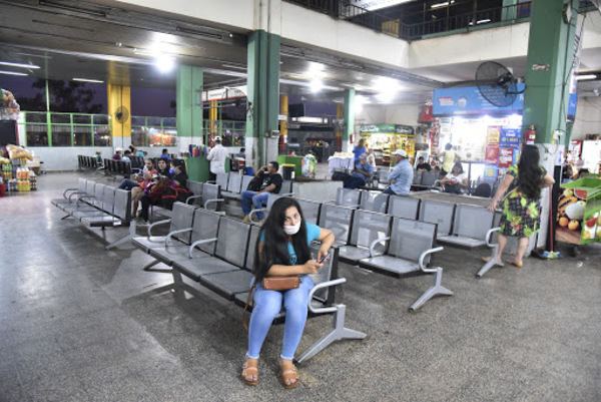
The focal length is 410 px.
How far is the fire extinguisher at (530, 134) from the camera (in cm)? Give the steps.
Edge pixels: (531, 124), (531, 144)
Physical size ≈ 31.7 cm
Size in pixels = 144 − 124 = 20 px
Distance = focal length × physical size / size in pixels = 410 × 31.7 / 20 = 649.9 cm
